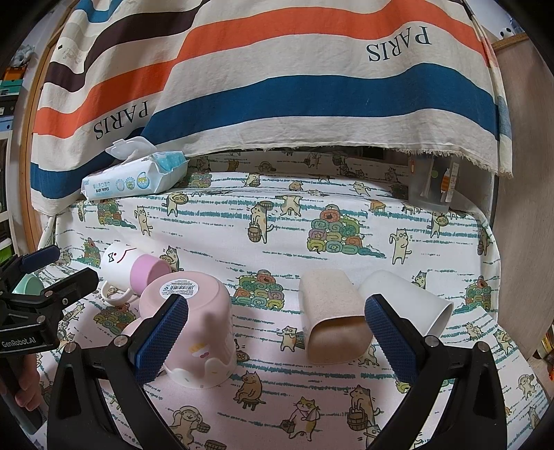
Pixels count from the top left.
Relative to the camera, the beige cup at (331, 315) sits at a depth of 0.175 meters.
Measured in 3D, the distance from the point at (294, 372) to the point at (324, 218) is 0.187 meters.
The direct distance between the point at (211, 69) and the beige cup at (331, 315) works out to 0.385 meters.
The distance from the camera to the point at (230, 160) is 0.410 meters.
